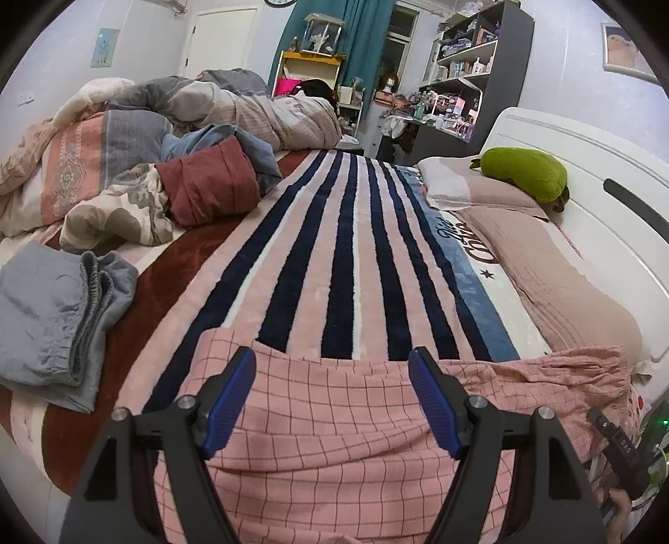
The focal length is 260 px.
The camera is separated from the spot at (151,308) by 9.0 inches.
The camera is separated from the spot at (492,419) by 2.4 inches.
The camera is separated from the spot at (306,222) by 18.7 inches.
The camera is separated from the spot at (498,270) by 19.9 inches.
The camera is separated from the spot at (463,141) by 47.3 inches.
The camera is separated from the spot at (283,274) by 13.1 inches.
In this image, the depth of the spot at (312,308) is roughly 11.7 inches.
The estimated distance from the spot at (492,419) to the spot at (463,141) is 63.2 inches.
